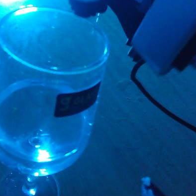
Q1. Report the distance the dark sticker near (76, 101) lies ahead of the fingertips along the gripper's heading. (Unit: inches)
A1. Approximately 1.1 inches.

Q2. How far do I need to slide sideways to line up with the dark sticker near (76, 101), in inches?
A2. Right by 0.4 inches.

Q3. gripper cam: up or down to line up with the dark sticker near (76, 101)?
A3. Up.

